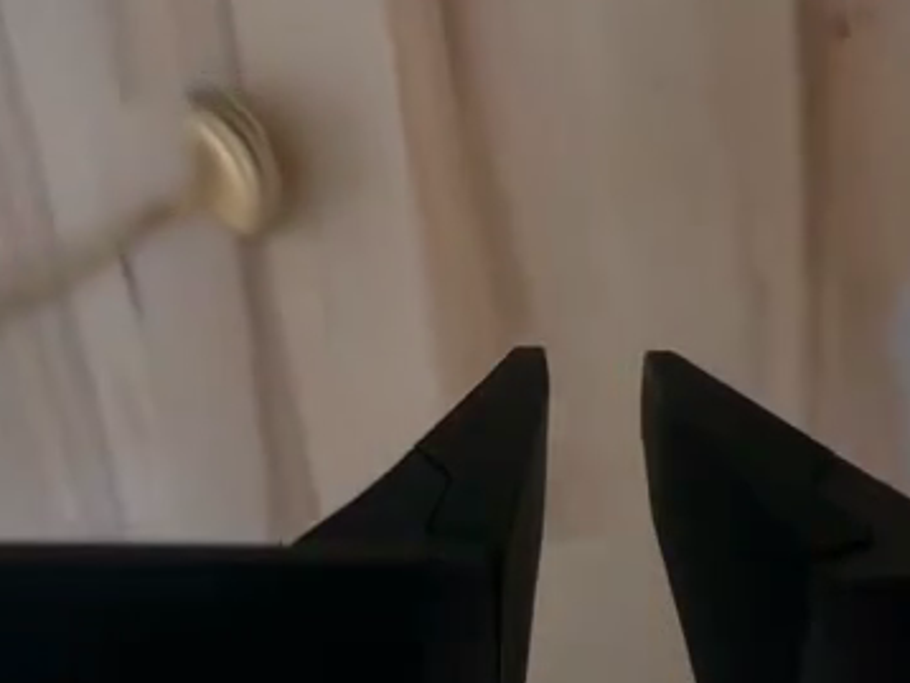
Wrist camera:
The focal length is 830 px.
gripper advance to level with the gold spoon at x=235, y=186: 11.2 cm
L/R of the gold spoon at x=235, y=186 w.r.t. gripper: left
